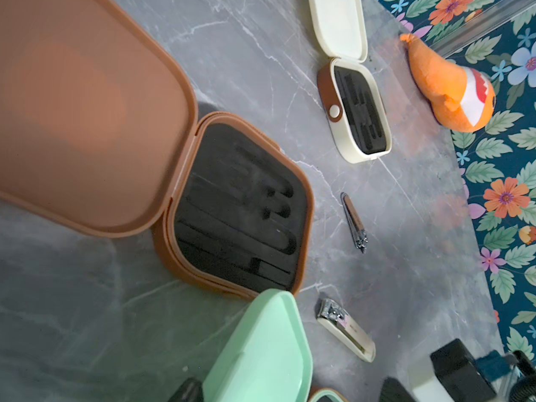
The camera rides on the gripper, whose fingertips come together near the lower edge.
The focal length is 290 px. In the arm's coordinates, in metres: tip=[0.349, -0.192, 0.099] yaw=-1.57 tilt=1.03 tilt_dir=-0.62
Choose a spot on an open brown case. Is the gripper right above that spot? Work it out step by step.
Open brown case: at (35, 86)
Spot straight below the gripper: (185, 368)
Offset right in the picture ≈ -0.085 m
Offset up in the picture ≈ 0.108 m
Picture right, in the arm's axes = (cos(yaw), sin(yaw)) = (cos(-1.57), sin(-1.57)) = (0.001, -1.000)
Picture up, in the arm's axes = (-sin(yaw), cos(yaw)) = (1.000, 0.001)
Move = offset right * picture right + offset up * picture up = -0.085 * (0.001, -1.000) + 0.108 * (1.000, 0.001) = (0.108, 0.085) m
Goal = tip + move = (0.349, -0.192) + (0.108, 0.085) = (0.457, -0.107) m
Distance to move = sqrt(0.108^2 + 0.085^2) = 0.137 m
Lined up (within 0.02 m)? 0.137 >= 0.02, so no
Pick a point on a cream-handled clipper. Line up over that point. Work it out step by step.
Cream-handled clipper: at (344, 328)
Spot straight below the gripper: (185, 368)
Offset right in the picture ≈ 0.128 m
Offset up in the picture ≈ 0.018 m
Picture right, in the arm's axes = (cos(yaw), sin(yaw)) = (cos(-1.57), sin(-1.57)) = (0.001, -1.000)
Picture up, in the arm's axes = (-sin(yaw), cos(yaw)) = (1.000, 0.001)
Move = offset right * picture right + offset up * picture up = 0.128 * (0.001, -1.000) + 0.018 * (1.000, 0.001) = (0.018, -0.128) m
Goal = tip + move = (0.349, -0.192) + (0.018, -0.128) = (0.367, -0.320) m
Distance to move = sqrt(0.018^2 + (-0.128)^2) = 0.129 m
Lined up to begin with (within 0.02 m)? 0.129 >= 0.02, so no
